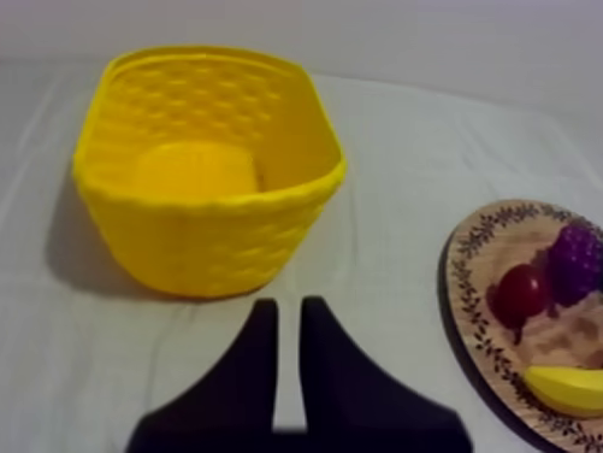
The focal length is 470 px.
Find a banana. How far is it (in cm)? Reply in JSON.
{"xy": [587, 383], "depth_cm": 29.6}
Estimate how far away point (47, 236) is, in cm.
39.6
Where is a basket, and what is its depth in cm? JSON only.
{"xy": [206, 169], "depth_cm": 46.9}
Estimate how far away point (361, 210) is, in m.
0.486
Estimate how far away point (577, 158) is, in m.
0.655
